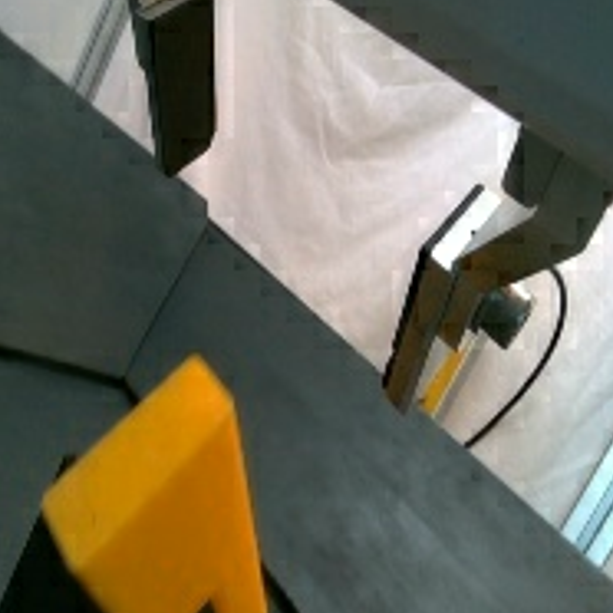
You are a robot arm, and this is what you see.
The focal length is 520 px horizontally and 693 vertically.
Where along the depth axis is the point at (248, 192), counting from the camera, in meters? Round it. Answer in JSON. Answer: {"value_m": 0.79}
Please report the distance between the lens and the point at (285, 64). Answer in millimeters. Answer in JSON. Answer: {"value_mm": 811}
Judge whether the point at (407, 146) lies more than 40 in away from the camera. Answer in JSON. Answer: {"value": false}
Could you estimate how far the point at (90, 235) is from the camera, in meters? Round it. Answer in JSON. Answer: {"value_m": 0.48}
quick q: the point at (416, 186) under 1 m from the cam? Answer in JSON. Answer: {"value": true}
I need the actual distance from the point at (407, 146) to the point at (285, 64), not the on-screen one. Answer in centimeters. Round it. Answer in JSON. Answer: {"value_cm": 24}
